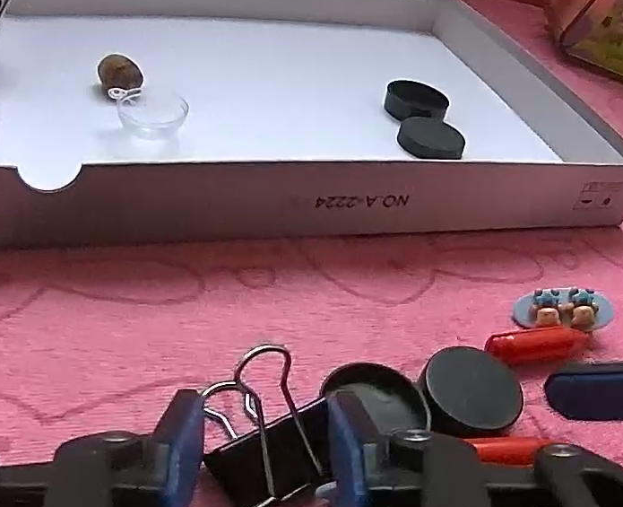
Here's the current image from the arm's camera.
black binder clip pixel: (263, 458)
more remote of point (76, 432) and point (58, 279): point (58, 279)
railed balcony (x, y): not visible
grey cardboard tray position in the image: (276, 209)
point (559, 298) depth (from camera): 0.236 metres
